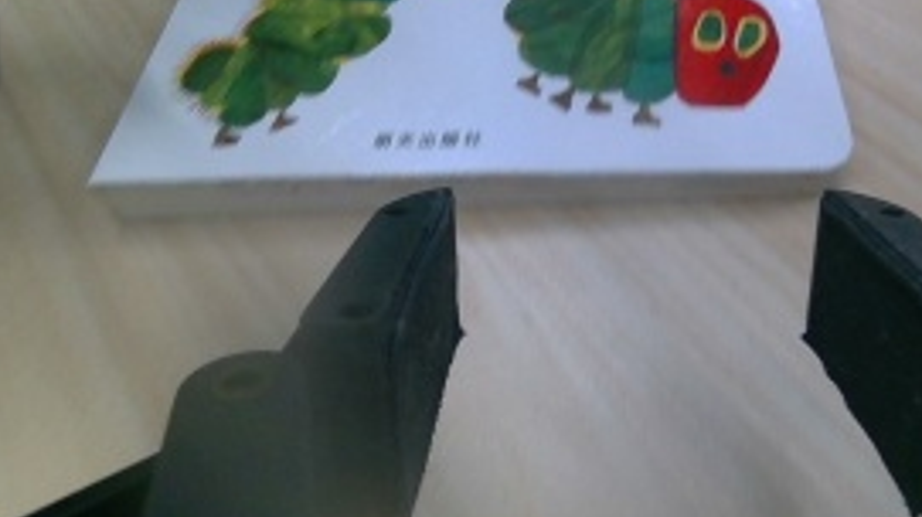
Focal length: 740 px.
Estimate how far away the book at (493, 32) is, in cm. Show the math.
True span ≈ 17.7 cm
Edges: (156, 44), (823, 21)
Span in pixels = √((823 − 156)² + (44 − 21)²) = 667 px
Distance = focal length × true span ÷ span in pixels = 740 × 17.7 ÷ 667 = 19.6 cm
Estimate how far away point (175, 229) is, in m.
0.183
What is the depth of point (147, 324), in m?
0.168
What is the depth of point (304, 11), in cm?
20.2
